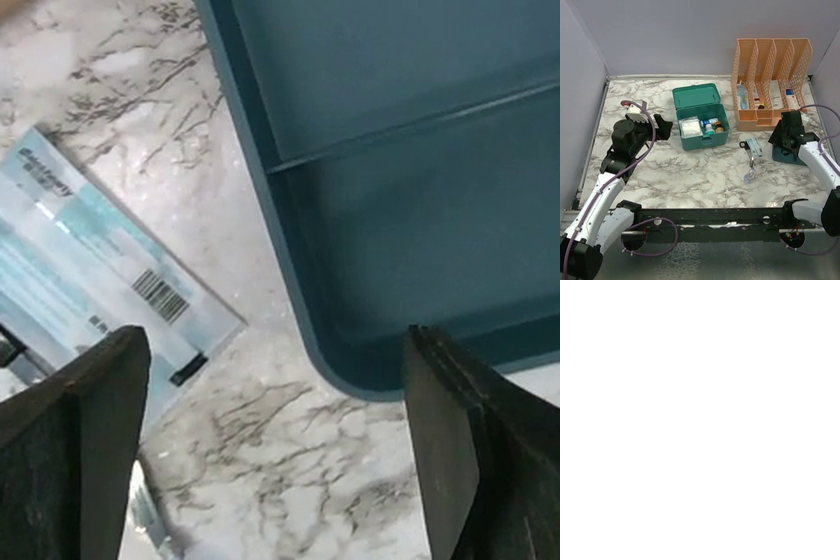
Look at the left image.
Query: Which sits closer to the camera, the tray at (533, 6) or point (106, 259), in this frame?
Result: The tray at (533, 6).
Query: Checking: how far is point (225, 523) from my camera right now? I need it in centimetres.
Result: 26.4 cm.
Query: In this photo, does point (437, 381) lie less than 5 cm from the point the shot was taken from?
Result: No.
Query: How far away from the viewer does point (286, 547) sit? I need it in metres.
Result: 0.263 m.
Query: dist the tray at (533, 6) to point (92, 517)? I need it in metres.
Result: 0.183 m.
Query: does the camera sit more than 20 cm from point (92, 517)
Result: No.
